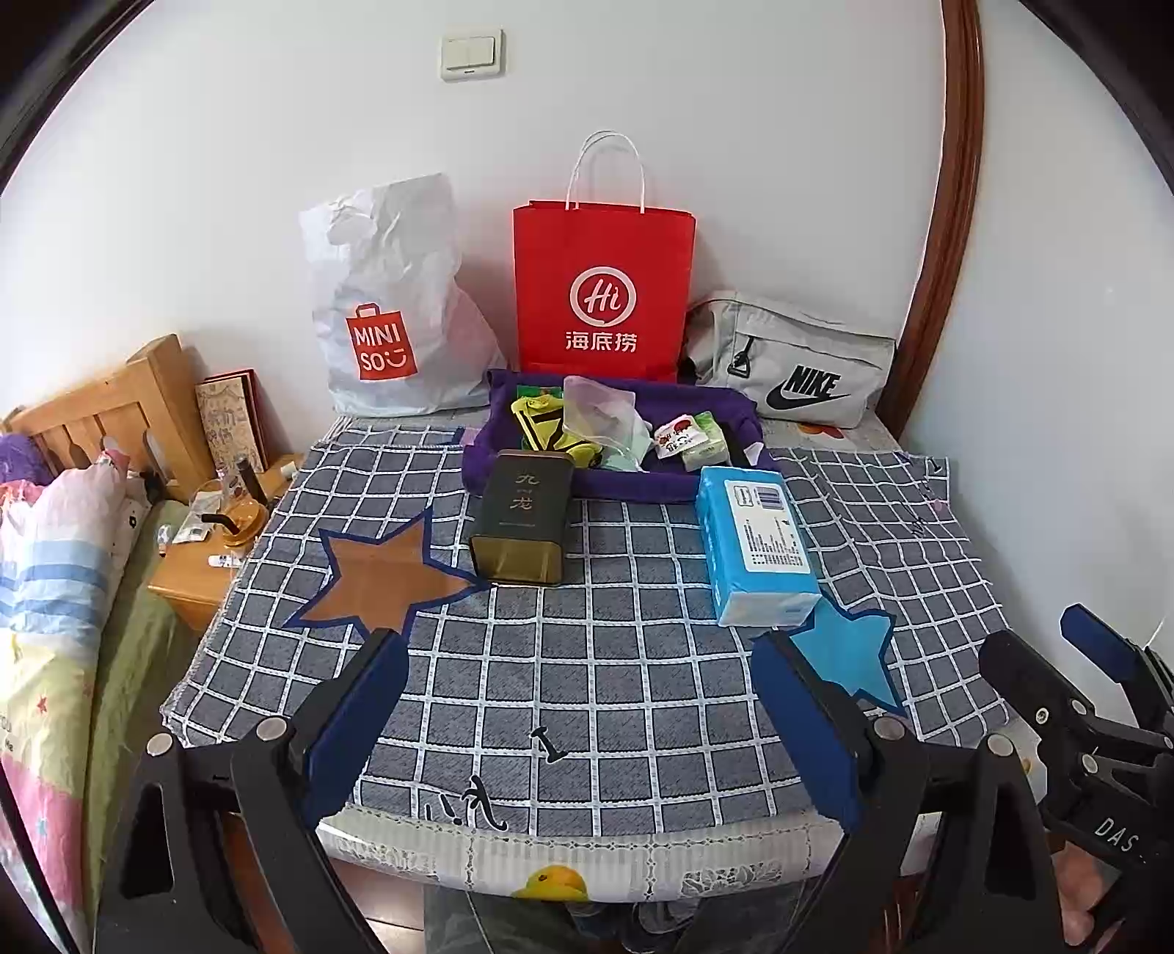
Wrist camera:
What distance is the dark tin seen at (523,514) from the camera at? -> About 0.383 m
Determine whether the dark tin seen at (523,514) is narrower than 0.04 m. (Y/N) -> N
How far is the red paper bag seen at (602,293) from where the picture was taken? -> About 0.535 m
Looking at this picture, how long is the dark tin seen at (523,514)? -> About 0.130 m
